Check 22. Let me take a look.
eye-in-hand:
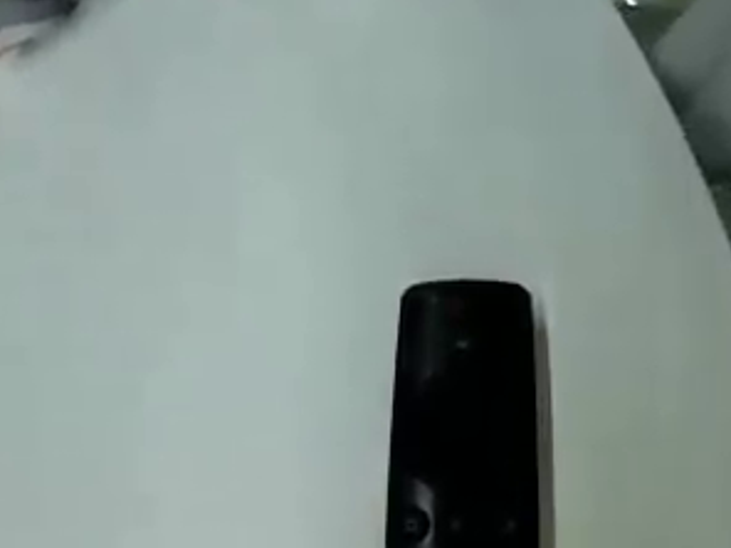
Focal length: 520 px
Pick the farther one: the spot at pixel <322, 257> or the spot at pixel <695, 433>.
spot at pixel <322, 257>

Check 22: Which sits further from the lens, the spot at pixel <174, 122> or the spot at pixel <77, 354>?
spot at pixel <174, 122>

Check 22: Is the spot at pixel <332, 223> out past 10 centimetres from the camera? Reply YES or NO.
YES

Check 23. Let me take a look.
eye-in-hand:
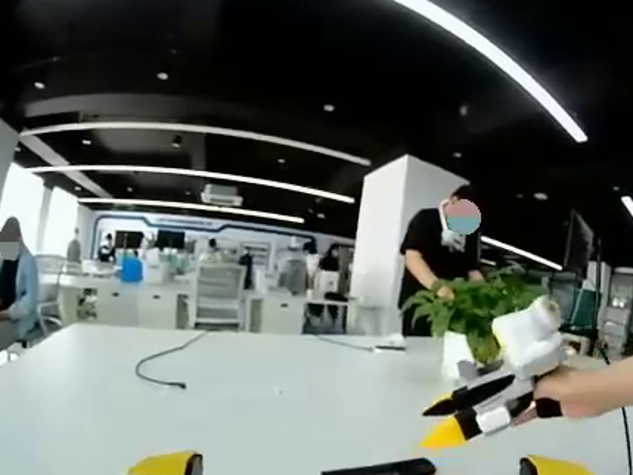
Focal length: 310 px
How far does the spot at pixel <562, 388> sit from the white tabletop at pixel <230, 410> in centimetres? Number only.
49.3

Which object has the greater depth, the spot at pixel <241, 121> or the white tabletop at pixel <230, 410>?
spot at pixel <241, 121>

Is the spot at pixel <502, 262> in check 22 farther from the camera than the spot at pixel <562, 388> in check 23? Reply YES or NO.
NO

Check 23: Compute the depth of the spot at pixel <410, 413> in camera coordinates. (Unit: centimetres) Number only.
49.7

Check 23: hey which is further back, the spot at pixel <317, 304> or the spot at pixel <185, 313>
spot at pixel <317, 304>

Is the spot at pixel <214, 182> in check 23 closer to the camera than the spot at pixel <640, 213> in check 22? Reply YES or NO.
NO

